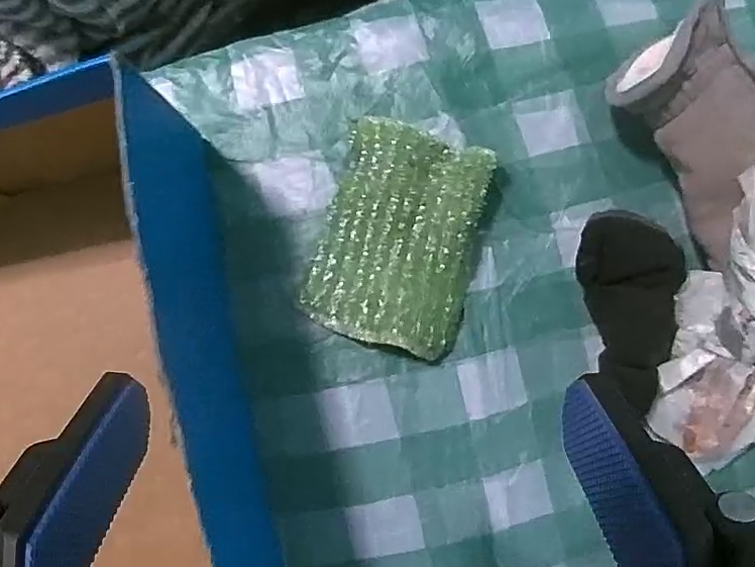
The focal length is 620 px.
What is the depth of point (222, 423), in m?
0.238
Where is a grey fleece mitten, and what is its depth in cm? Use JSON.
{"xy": [707, 102], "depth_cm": 25.2}
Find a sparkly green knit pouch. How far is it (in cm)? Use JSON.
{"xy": [387, 280], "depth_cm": 28.6}
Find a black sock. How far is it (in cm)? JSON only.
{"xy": [628, 262], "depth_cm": 25.8}
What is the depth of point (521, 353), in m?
0.289
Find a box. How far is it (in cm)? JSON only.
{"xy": [28, 244], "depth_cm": 31.6}
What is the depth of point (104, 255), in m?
0.311
